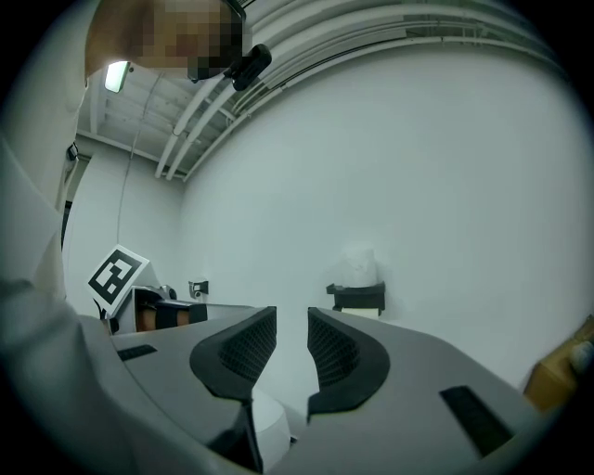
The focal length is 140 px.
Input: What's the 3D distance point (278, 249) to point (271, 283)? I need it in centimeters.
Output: Somewhere around 16.3 centimeters.
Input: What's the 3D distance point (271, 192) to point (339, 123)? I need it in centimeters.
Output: Somewhere around 49.8 centimeters.
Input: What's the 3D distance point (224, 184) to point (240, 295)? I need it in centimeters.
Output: Somewhere around 87.6 centimeters.
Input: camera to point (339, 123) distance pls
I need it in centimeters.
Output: Somewhere near 56.6 centimeters.
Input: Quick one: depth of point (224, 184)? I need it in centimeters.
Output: Estimated at 104.1 centimeters.
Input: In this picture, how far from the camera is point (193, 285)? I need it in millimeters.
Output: Roughly 891 millimeters.
